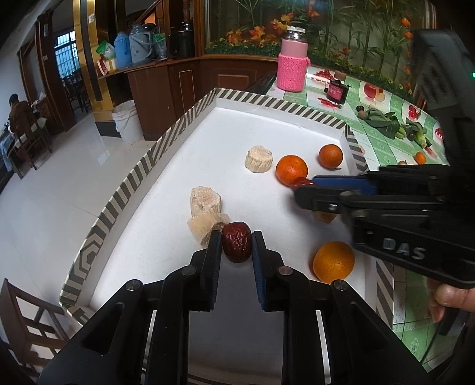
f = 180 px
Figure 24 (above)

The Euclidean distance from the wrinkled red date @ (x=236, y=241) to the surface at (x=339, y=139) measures 25.2 cm.
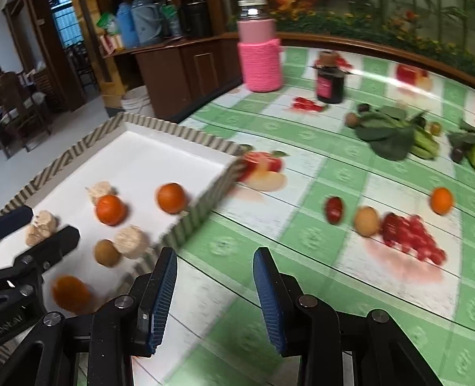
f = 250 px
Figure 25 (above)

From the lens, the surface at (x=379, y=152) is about 28.6 cm away.
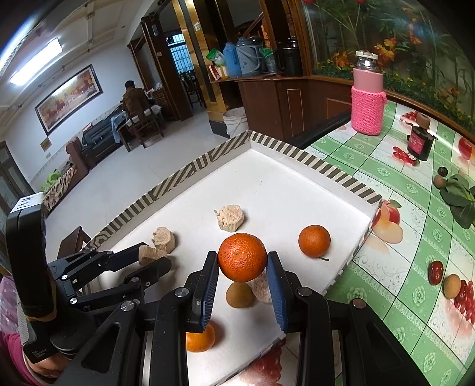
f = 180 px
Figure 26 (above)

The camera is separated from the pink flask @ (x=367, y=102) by 24.8 cm.
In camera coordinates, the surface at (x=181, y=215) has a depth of 23.3 cm.
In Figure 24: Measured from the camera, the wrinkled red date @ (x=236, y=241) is 11.2 cm away.
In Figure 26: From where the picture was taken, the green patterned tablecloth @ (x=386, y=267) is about 13.9 cm away.
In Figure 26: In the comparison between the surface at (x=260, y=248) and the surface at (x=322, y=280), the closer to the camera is the surface at (x=260, y=248).
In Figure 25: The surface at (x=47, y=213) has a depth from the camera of 22.7 cm.
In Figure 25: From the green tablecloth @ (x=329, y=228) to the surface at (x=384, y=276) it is 7.0 cm.
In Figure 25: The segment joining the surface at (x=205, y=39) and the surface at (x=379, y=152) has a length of 128.1 cm.
